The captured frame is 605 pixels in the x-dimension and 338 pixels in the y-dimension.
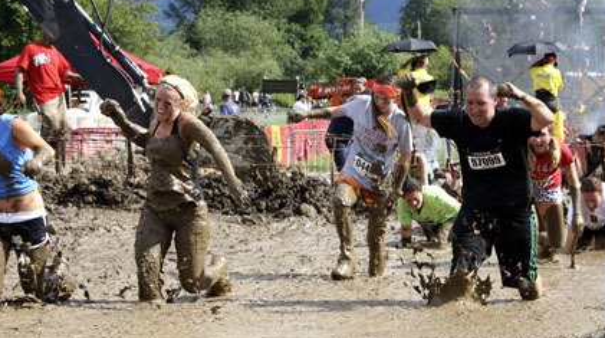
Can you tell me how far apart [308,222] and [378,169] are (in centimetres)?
434

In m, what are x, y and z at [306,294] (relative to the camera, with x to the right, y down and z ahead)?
(0.03, 1.01, 8.91)

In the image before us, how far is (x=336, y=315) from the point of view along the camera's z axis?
7918mm

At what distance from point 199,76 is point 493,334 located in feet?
194

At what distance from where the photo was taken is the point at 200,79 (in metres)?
64.7

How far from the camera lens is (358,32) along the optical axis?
240 feet

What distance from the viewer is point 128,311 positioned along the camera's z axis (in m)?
7.98

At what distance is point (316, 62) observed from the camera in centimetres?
7316

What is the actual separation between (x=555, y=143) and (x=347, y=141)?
11.4 feet

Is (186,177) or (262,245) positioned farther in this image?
(262,245)

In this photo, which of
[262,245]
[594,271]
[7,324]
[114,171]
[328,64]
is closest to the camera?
[7,324]

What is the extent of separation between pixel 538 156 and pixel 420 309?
2.57m

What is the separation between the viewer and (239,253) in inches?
449

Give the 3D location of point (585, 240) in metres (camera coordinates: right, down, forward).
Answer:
(2.92, 0.74, 11.45)

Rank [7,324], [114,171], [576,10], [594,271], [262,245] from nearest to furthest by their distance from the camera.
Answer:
[7,324] → [594,271] → [262,245] → [114,171] → [576,10]

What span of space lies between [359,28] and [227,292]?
70484 mm

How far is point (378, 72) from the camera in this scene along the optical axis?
6232cm

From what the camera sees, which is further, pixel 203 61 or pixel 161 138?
pixel 203 61

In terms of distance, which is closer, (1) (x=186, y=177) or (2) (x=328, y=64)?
(1) (x=186, y=177)

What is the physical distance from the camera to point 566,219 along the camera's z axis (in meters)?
11.9

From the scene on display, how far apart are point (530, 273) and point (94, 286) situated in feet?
11.8

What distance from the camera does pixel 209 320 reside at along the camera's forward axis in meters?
7.74

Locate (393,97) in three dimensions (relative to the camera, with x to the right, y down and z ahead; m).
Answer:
(0.74, -0.59, 9.10)
